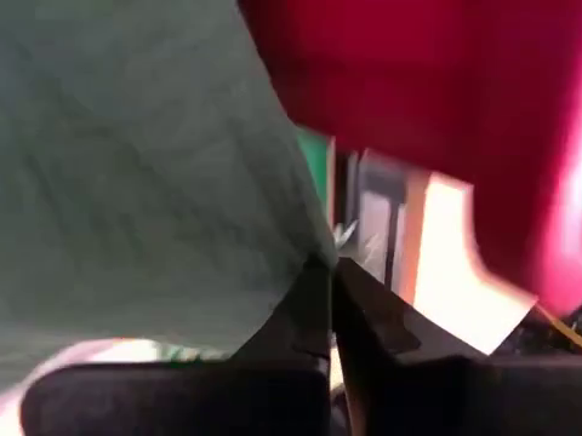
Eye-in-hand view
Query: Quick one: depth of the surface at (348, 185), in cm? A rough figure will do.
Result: 34 cm
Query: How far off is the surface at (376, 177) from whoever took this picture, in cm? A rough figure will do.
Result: 36 cm
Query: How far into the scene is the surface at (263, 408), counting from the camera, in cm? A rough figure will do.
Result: 3 cm
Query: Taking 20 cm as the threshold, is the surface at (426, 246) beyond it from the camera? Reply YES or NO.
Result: YES
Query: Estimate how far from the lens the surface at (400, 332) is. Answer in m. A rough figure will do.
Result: 0.07 m
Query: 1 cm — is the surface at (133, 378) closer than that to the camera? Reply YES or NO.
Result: NO
